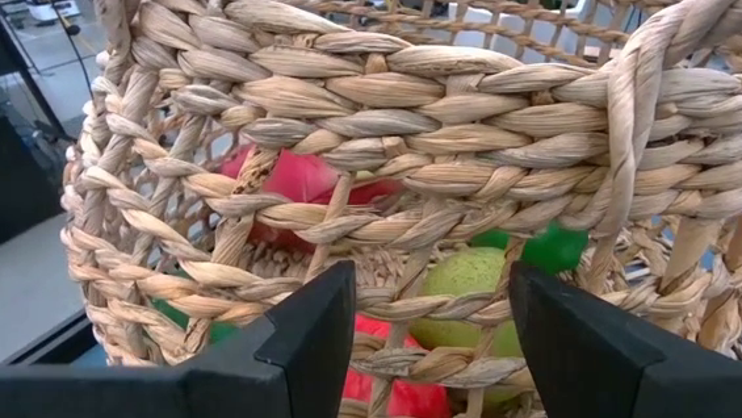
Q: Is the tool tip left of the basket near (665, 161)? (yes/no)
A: Yes.
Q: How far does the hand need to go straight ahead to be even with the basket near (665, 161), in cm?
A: 0.6 cm.
